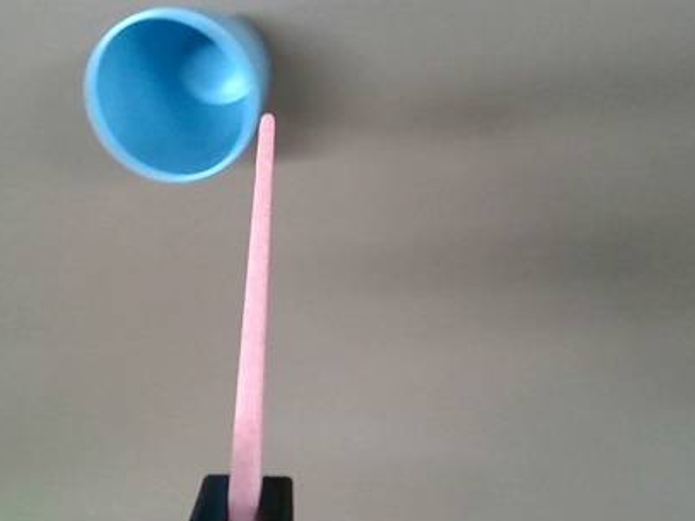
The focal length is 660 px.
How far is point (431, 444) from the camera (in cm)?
50.9
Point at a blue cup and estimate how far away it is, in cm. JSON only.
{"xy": [178, 76], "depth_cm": 38.7}
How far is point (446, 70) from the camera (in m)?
0.384
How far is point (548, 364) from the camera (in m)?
0.465
